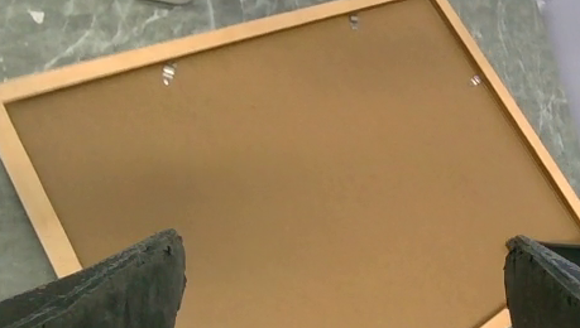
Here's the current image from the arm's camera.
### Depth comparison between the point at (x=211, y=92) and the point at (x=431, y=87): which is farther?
It would be the point at (x=431, y=87).

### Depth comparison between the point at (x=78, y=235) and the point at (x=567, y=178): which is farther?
It would be the point at (x=567, y=178).

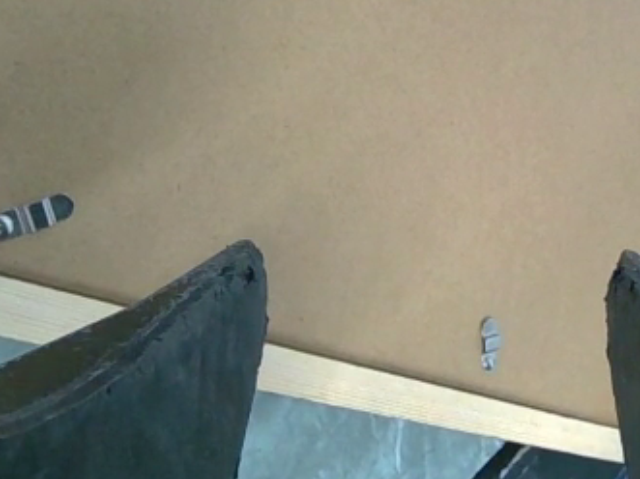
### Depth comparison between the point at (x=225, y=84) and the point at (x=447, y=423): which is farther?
It would be the point at (x=447, y=423).

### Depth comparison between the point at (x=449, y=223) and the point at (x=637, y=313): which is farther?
It would be the point at (x=449, y=223).

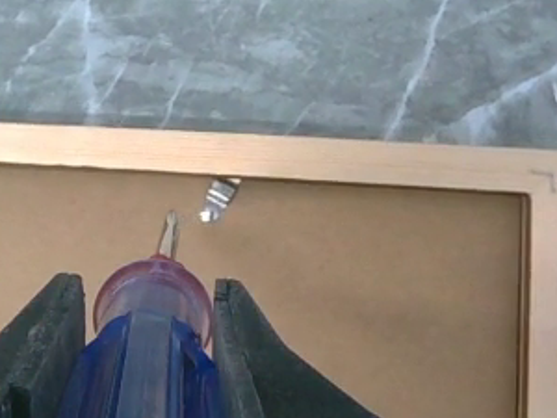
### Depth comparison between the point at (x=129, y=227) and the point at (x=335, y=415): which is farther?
It would be the point at (x=129, y=227).

